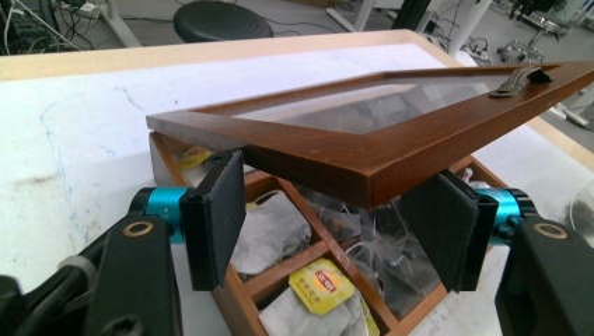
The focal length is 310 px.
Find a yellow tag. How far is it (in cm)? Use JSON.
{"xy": [322, 287], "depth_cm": 16.9}
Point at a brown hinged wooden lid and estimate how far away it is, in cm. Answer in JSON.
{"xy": [363, 150], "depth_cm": 8.4}
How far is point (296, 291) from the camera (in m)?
0.164
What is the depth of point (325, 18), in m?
2.436
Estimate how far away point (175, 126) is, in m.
0.183
